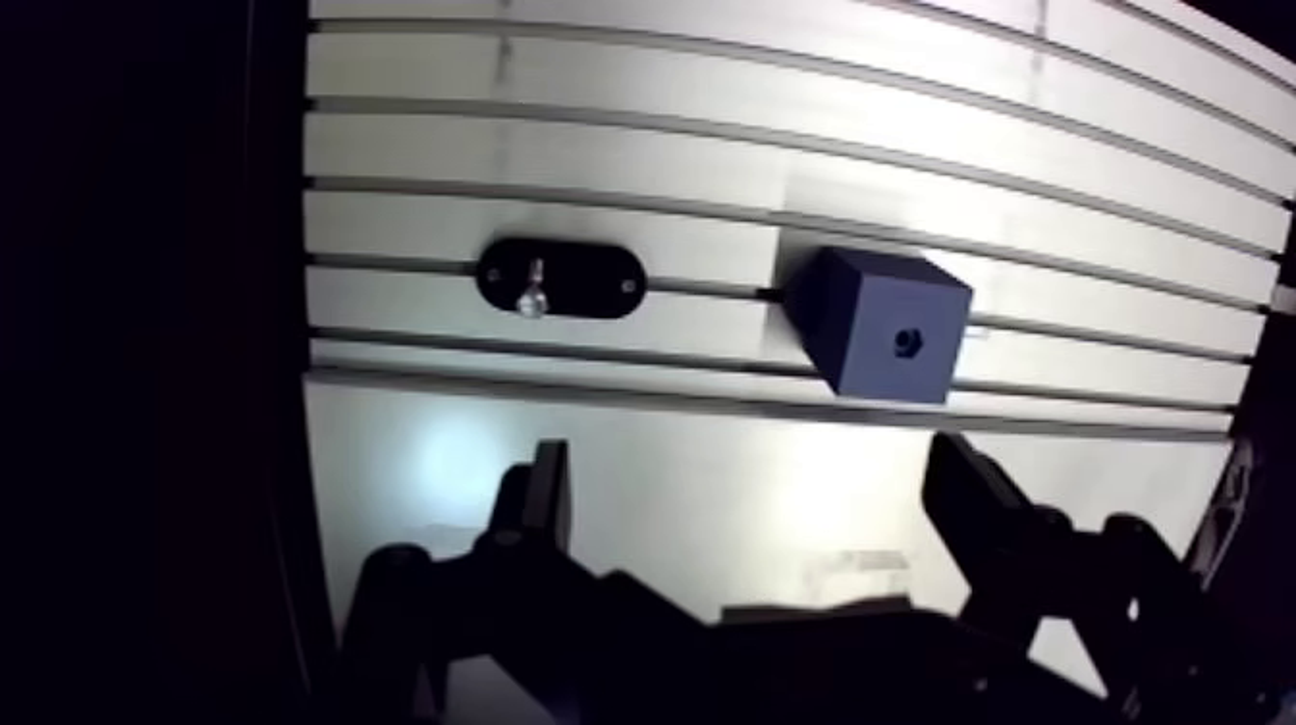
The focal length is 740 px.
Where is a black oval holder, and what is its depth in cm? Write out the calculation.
Position in the image: (596, 280)
Endpoints: (475, 270), (644, 284)
Size in pixels = sqrt((644 - 475)**2 + (284 - 270)**2) = 170 px
True size ~ 10.3 cm
Depth = focal length * true size / size in pixels = 740 * 10.3 / 170 = 44.8 cm
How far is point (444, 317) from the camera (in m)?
0.461
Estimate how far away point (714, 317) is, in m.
0.469
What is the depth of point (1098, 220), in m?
0.450
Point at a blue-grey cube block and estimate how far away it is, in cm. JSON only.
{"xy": [874, 305], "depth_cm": 39.5}
